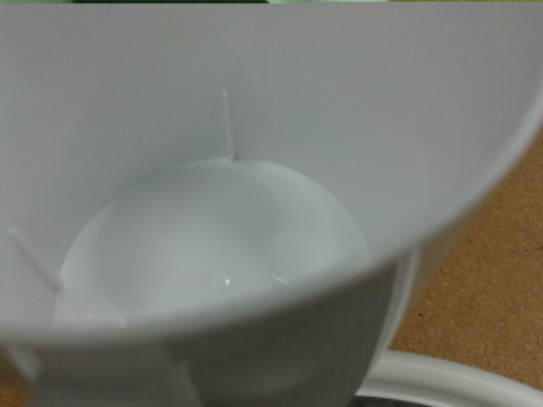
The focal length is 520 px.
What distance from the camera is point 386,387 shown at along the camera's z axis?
19.7cm

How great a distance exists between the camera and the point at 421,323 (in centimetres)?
41.4

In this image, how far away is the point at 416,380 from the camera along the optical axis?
0.641 feet

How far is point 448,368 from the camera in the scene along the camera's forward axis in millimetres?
194

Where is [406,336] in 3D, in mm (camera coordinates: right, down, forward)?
(98, 104, 406)

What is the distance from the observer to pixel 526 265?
44.5 centimetres

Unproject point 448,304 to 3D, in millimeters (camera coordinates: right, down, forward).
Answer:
(137, 82, 423)

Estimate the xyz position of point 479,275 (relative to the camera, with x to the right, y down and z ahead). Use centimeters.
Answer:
(16.8, 6.1, 44.1)

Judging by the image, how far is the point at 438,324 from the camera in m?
0.412

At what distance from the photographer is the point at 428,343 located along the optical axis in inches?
15.80

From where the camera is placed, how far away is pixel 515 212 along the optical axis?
0.485 m

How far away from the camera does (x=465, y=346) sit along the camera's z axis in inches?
15.66
